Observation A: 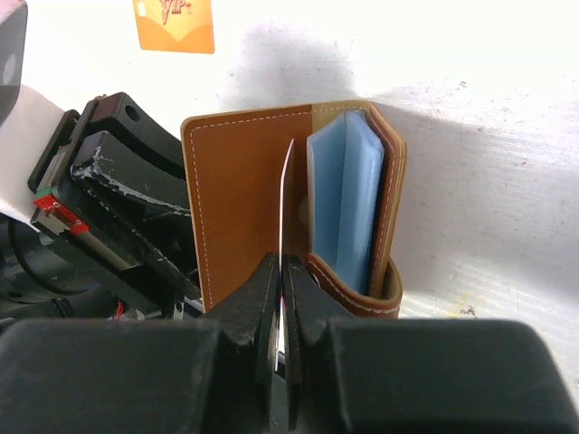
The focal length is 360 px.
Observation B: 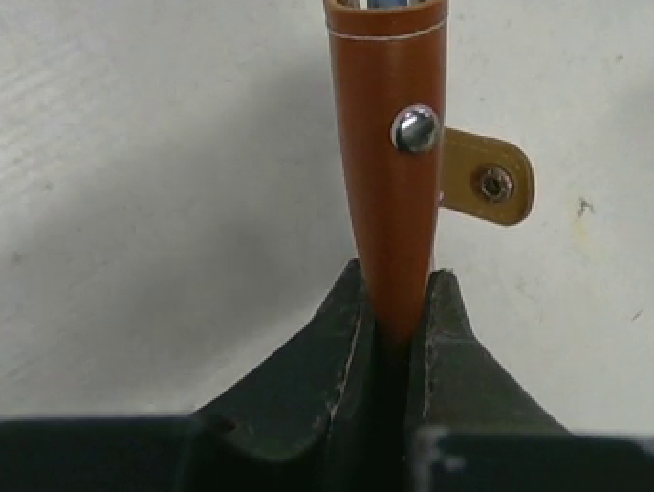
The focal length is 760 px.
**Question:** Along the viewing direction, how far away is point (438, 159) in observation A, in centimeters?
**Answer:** Roughly 14.9 centimetres.

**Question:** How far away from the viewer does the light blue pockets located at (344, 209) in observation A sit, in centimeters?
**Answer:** It's about 13.7 centimetres away.

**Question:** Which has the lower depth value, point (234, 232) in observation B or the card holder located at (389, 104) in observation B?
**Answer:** Pretty sure it's the card holder located at (389, 104) in observation B.

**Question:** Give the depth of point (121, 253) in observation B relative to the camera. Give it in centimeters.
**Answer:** 21.8 centimetres.

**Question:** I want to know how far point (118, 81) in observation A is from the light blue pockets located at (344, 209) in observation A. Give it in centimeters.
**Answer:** About 26.1 centimetres apart.

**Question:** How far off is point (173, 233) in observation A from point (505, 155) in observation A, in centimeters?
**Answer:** 14.5 centimetres or so.

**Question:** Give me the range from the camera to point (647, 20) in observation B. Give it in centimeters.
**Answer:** It's 28.0 centimetres away.

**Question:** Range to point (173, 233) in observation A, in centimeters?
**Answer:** I'd say 17.0 centimetres.

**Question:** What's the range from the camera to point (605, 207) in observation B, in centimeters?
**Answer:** Depth: 27.7 centimetres.

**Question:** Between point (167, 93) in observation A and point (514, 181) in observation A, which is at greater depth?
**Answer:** The more distant is point (167, 93) in observation A.

